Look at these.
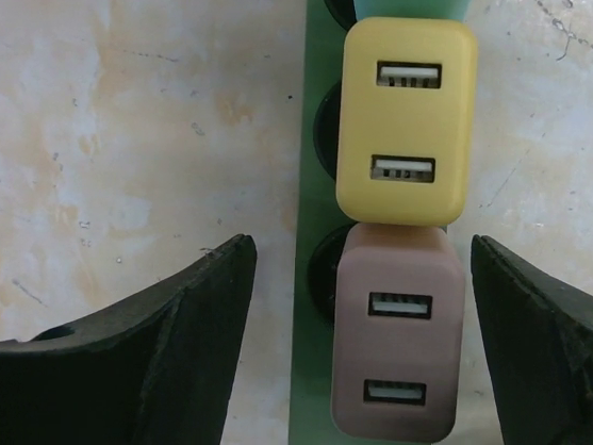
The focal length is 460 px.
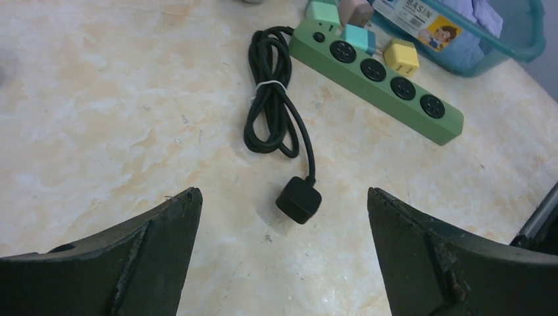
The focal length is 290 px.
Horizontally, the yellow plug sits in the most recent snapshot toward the right.
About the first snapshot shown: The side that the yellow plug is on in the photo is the right.
